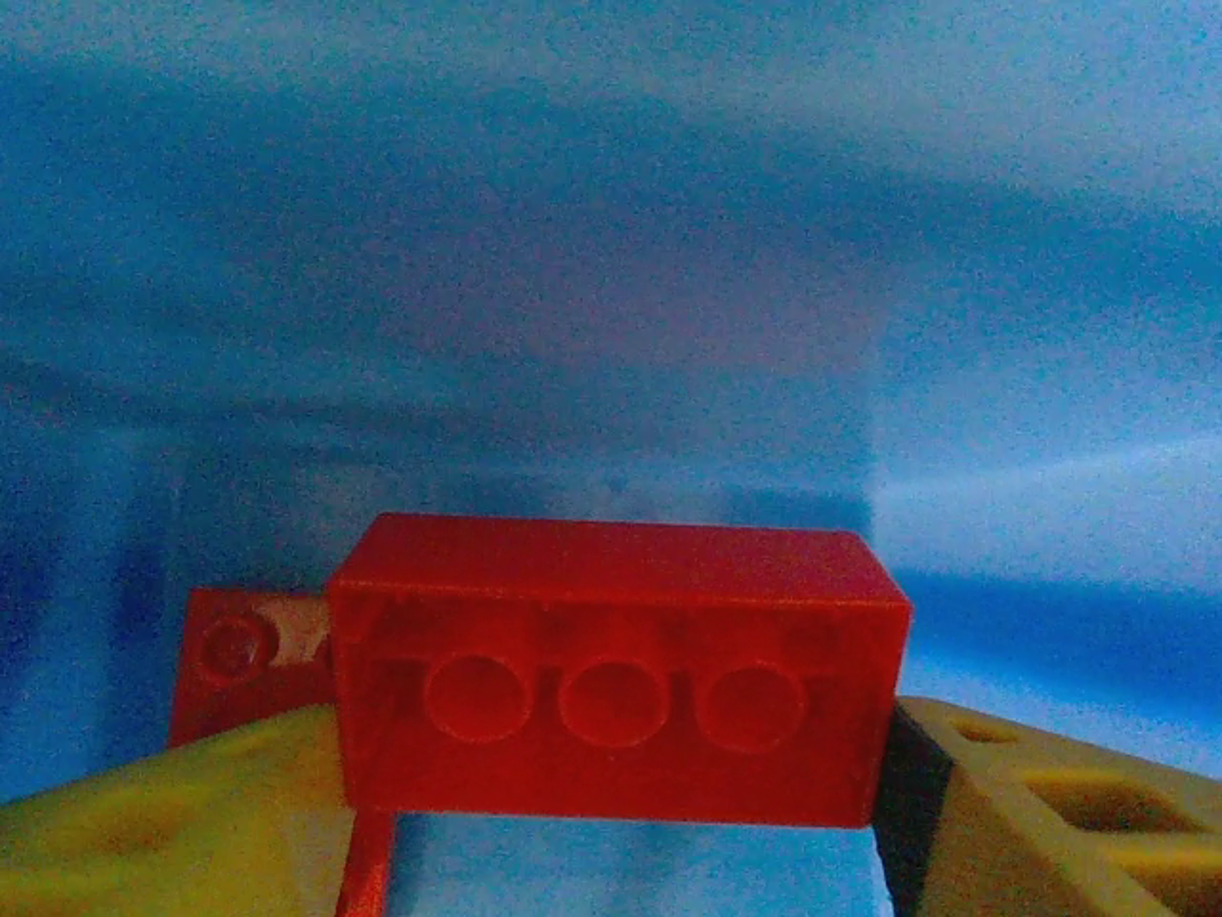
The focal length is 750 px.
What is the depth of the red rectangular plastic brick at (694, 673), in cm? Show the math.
Physical size ≈ 6.4 cm
Endpoints: (334, 659), (895, 681)
Apparent size = √((895 - 334)² + (681 - 659)²) = 561 px
Distance from the camera = focal length · physical size / apparent size = 750 · 6.4 / 561 = 8.6 cm
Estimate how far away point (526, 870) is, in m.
0.124
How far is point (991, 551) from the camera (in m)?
0.126
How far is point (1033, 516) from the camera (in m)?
0.126
